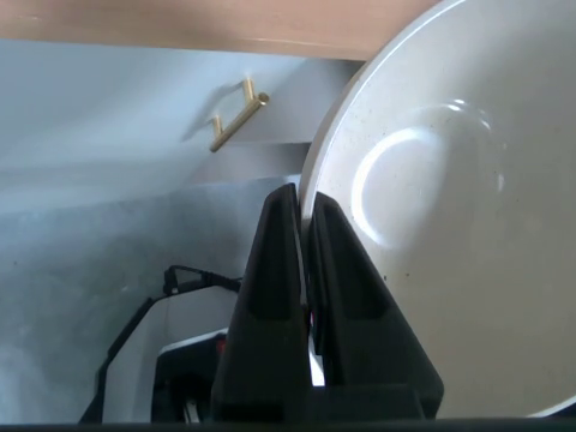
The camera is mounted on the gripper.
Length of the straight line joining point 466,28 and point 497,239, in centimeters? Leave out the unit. 10
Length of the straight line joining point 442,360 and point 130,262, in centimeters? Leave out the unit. 84
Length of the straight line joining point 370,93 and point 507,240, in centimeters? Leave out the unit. 10
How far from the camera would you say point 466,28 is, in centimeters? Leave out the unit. 14
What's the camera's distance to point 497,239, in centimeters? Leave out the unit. 19
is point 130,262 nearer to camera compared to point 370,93 no
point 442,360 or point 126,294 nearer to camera point 442,360
